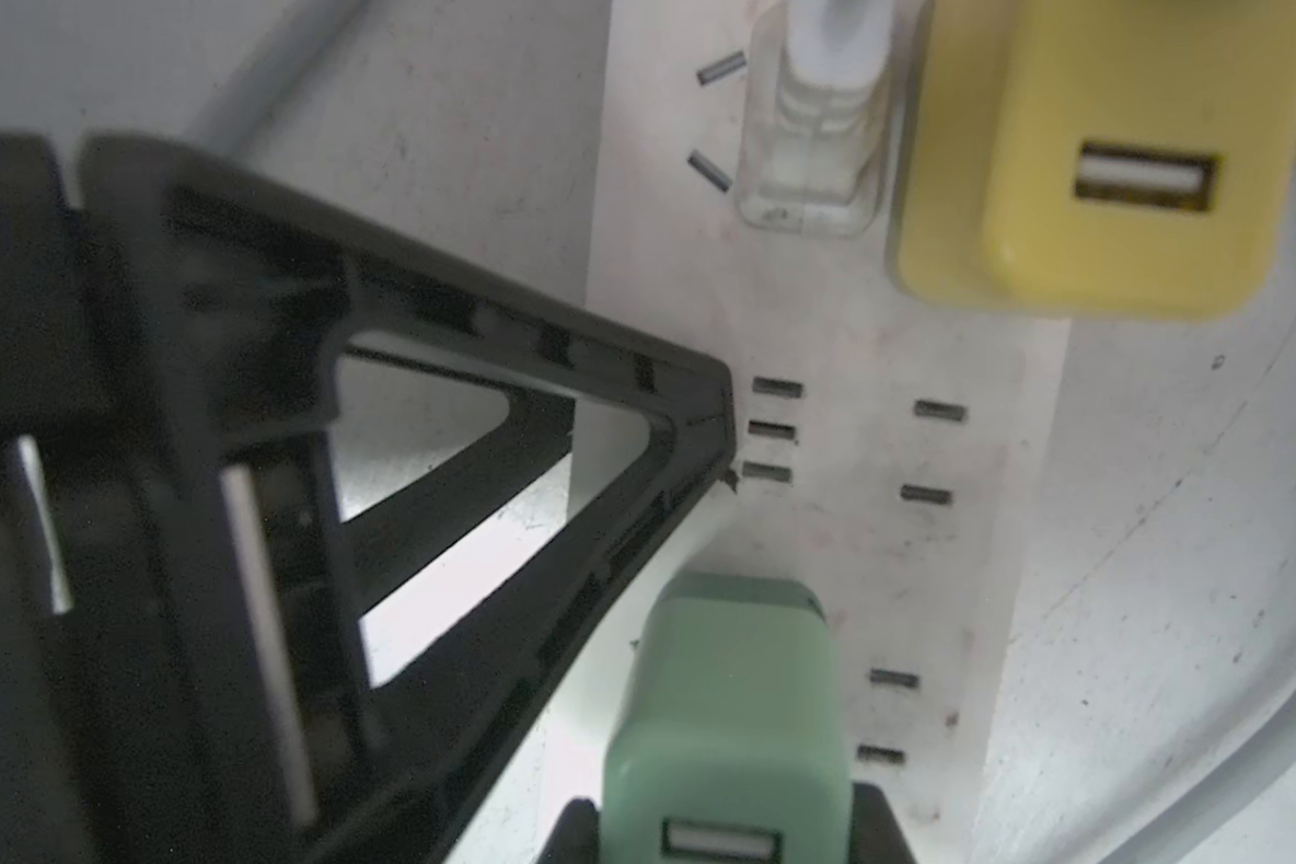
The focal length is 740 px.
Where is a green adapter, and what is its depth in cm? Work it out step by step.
Location: (727, 713)
Edge pixels: (600, 799), (853, 805)
Size in pixels = sqrt((853 - 600)^2 + (805 - 799)^2) = 253 px
Actual size: about 2.5 cm
Distance = focal length * actual size / size in pixels = 740 * 2.5 / 253 = 7.3 cm
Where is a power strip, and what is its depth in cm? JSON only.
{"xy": [840, 439], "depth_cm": 10.9}
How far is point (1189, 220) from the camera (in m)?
0.064
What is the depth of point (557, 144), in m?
0.131
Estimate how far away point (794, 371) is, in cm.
10.8
